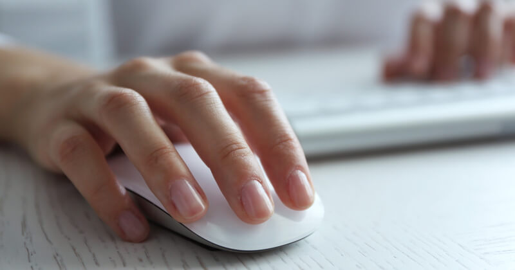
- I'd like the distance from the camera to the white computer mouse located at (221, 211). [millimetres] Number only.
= 279
